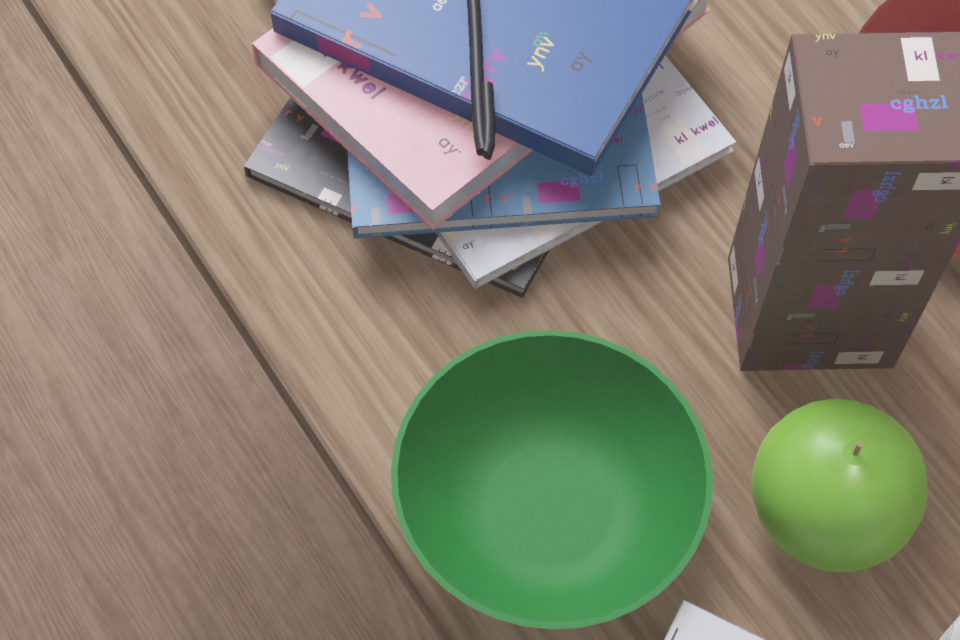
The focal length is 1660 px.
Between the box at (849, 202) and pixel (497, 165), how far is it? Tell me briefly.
Close to 20.6 cm.
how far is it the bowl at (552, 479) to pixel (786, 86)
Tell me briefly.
About 21.8 cm, straight-line.
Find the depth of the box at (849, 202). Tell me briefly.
68.6 cm.
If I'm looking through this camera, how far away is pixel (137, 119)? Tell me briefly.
89.1 cm from the camera.
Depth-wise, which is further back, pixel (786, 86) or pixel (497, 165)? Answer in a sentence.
It would be pixel (497, 165).
